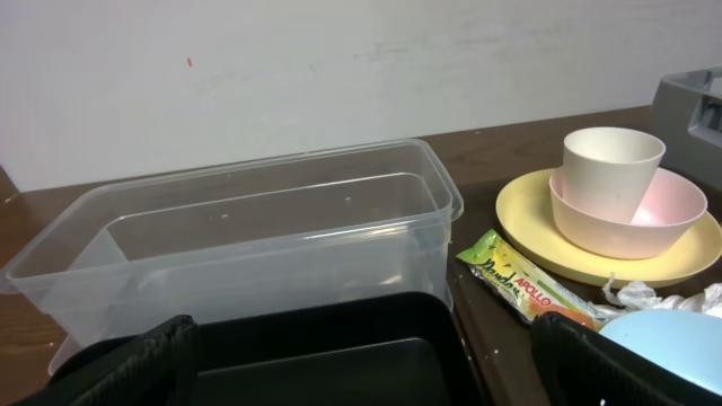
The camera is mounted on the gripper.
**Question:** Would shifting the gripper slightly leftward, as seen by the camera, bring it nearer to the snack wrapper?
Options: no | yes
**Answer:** no

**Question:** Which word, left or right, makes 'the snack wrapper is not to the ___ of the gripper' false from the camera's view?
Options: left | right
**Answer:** right

